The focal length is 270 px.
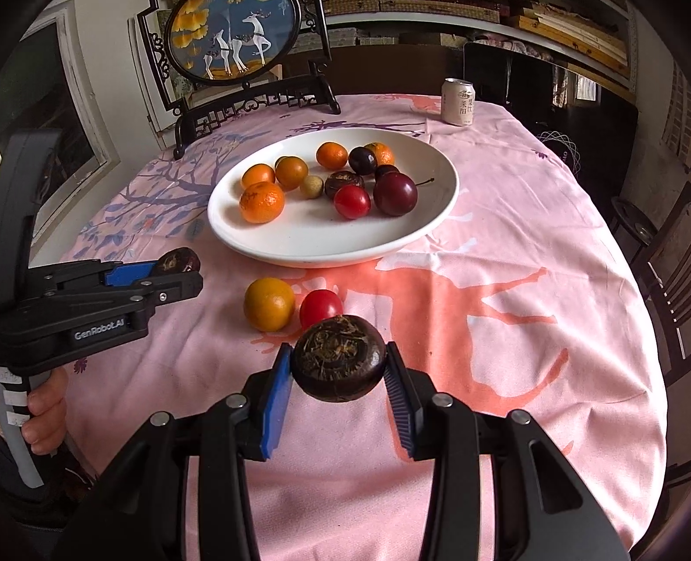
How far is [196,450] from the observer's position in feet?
0.194

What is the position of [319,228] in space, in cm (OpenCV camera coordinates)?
(-2.4, -4.7, 23.8)

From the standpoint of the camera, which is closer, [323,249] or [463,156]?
[323,249]

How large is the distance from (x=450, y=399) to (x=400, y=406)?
0.018 m

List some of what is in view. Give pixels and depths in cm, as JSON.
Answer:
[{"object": "drink can", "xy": [457, 102], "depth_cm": 37.7}]

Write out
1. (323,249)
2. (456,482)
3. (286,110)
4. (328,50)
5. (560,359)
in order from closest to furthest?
(456,482)
(560,359)
(323,249)
(328,50)
(286,110)

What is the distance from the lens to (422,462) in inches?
4.57

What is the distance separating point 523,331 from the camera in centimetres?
15.6

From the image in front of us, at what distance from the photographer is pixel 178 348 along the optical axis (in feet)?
0.582

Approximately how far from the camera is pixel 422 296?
7.38 inches

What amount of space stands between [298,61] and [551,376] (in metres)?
1.428

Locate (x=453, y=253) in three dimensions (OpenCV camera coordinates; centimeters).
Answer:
(8.8, -2.2, 20.7)

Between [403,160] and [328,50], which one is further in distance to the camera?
[328,50]

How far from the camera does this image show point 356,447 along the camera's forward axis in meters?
0.128

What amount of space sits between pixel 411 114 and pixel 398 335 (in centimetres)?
47.1

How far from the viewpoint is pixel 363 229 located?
0.232 m

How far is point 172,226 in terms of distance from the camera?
0.288 meters

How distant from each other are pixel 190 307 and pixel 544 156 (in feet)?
1.668
